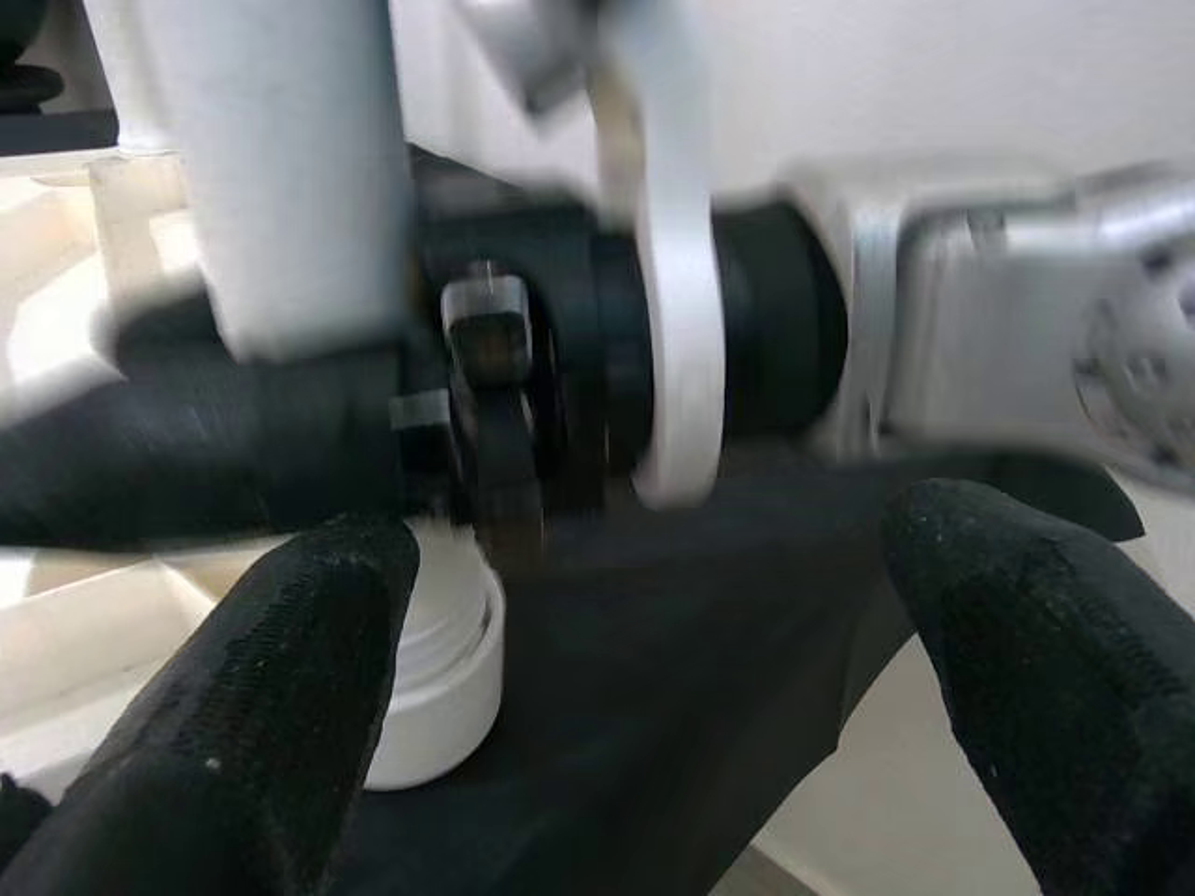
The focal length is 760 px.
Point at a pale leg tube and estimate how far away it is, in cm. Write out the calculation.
Position in the image: (281, 88)
Edge pixels: (188, 185), (406, 149)
Span in the image = √((406 - 188)² + (185 - 149)²) = 221 px
Real span ≈ 3.1 cm
Depth = focal length × real span / span in the image = 760 × 3.1 / 221 = 10.7 cm
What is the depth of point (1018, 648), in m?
0.074
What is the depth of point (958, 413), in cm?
13.0
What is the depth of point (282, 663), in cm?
6.7
